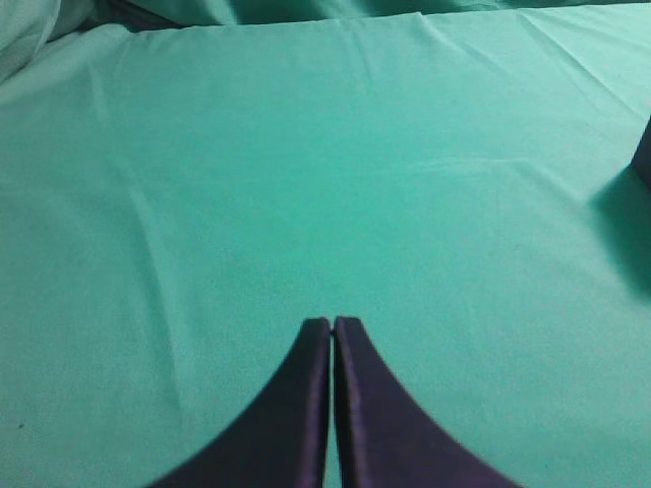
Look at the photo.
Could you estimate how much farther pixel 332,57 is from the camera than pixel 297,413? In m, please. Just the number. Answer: 0.457
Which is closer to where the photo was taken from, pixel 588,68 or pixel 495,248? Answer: pixel 495,248
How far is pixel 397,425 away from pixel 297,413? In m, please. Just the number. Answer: 0.015
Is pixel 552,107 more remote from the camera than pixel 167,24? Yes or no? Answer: no
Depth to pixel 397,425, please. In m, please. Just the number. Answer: 0.074
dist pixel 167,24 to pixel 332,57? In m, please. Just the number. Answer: 0.232
